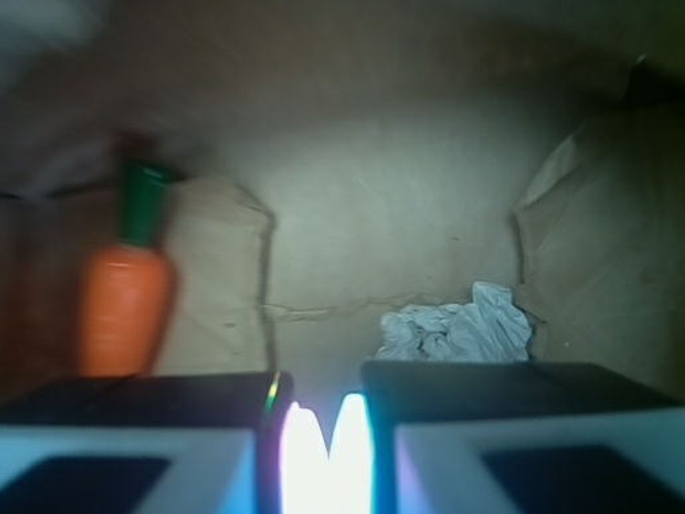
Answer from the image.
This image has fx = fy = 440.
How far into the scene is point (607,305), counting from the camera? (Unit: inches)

Around 6.5 in.

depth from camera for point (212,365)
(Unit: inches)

Around 7.0 in.

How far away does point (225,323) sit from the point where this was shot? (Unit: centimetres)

Around 17.7 cm.

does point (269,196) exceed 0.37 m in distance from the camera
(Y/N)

N.

